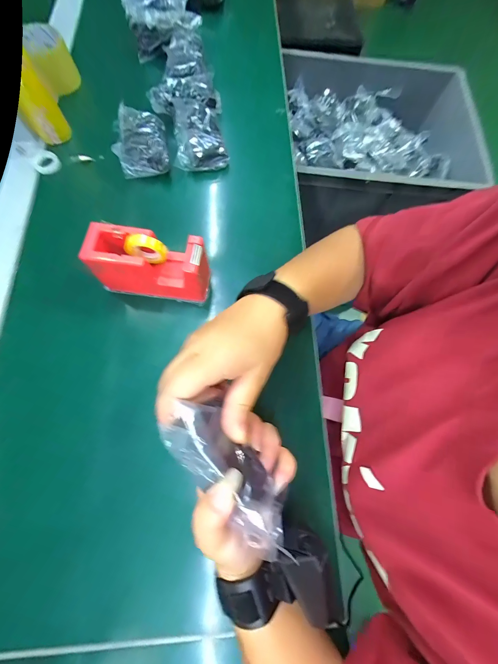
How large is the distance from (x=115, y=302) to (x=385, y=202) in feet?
2.048

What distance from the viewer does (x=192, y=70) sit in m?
0.439

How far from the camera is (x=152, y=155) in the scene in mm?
382

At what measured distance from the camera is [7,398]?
1.033 ft

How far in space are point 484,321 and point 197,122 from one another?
0.450m

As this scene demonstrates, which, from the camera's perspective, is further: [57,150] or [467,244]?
[57,150]

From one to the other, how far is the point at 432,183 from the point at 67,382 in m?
0.768

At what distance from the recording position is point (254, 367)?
7.60 inches

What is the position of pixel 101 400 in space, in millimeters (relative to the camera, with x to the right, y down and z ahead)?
(-206, 96, 362)

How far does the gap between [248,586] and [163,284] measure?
0.294 m

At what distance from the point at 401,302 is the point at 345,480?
0.183 metres

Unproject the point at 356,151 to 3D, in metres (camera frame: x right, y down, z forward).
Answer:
(0.249, -0.421, 0.603)

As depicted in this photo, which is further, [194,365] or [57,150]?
[57,150]

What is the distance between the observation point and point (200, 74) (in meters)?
0.439

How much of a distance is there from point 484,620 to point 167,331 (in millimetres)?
364

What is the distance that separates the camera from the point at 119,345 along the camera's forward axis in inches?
14.23

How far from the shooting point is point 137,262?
0.279 m

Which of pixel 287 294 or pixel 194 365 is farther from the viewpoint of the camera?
pixel 287 294

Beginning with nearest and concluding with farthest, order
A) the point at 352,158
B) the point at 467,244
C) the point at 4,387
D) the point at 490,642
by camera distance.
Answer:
the point at 490,642
the point at 467,244
the point at 4,387
the point at 352,158

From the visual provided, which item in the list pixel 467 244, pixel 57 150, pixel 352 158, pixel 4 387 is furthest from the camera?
pixel 352 158

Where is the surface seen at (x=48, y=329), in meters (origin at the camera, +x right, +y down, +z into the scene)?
(-0.264, -0.003, 0.341)

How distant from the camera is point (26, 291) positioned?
327mm

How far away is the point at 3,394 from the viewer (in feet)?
1.026
